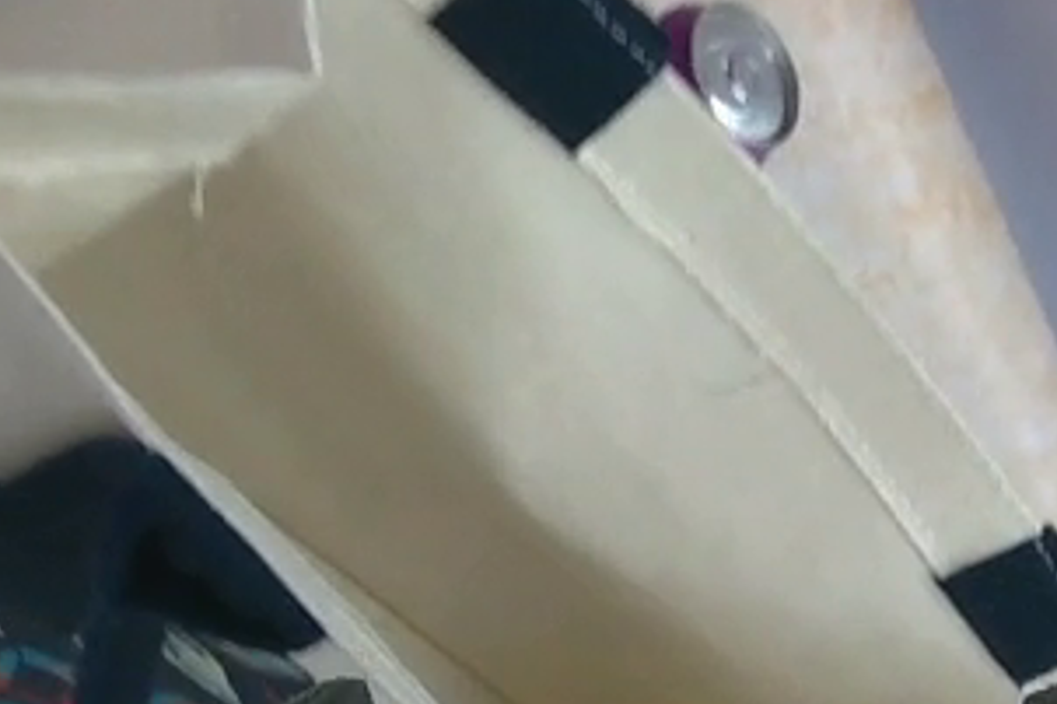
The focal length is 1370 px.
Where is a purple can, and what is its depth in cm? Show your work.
Pixel: (729, 50)
Opposite edges: (689, 3), (789, 130)
Size in the image = √((789 − 689)² + (130 − 3)²) = 162 px
Physical size ≈ 5.6 cm
Distance = focal length × physical size / size in the image = 1370 × 5.6 / 162 = 47.4 cm
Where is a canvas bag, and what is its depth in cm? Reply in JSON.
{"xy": [257, 180], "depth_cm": 29.7}
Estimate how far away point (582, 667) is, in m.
0.43
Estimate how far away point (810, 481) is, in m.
0.33
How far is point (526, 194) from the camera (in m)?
0.28
